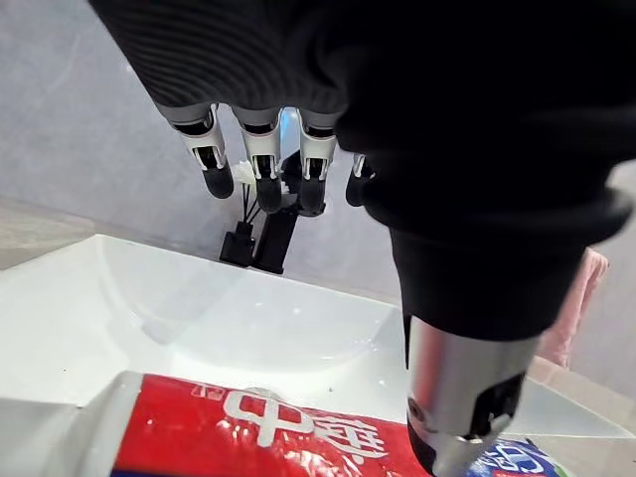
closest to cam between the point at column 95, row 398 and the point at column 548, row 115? point at column 548, row 115
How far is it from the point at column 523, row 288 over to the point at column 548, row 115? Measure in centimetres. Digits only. 2.7
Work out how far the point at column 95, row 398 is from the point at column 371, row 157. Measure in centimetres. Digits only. 10.0
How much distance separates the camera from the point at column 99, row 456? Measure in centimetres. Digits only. 6.5
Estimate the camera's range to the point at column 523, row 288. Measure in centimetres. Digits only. 5.1
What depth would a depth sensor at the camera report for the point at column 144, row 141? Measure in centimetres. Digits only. 41.8
